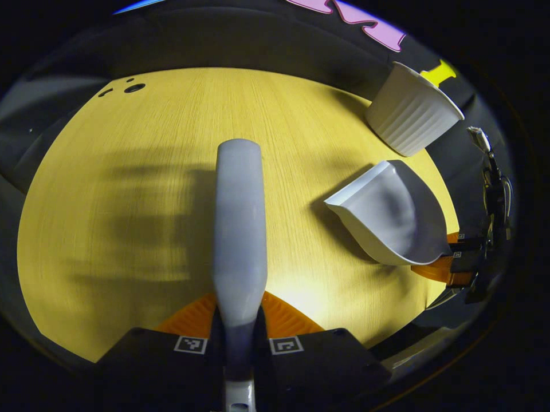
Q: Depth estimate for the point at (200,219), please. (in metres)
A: 0.171 metres
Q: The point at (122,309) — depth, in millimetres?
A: 104 millimetres
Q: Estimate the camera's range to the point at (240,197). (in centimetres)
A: 12.5 centimetres
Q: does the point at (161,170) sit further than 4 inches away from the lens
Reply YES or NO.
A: YES
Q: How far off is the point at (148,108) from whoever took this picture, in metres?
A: 0.215 metres
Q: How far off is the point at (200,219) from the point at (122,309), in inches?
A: 5.6 inches
